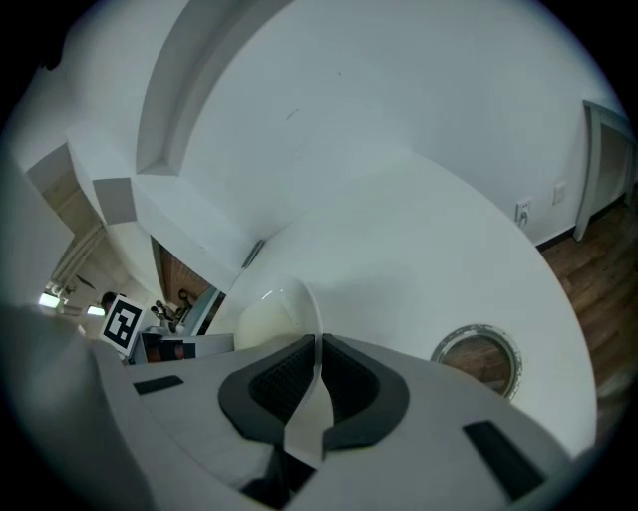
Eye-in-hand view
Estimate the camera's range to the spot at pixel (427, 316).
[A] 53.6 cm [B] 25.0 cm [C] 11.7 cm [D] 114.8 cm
[C] 11.7 cm
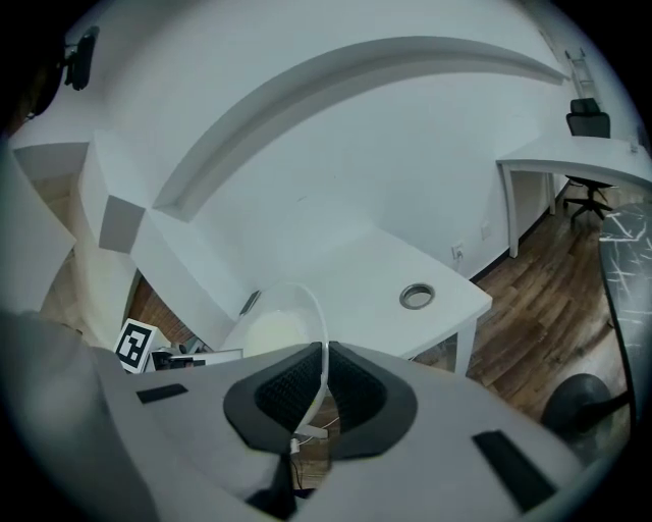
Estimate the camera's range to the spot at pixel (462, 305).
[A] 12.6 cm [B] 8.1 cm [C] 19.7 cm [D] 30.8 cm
[C] 19.7 cm
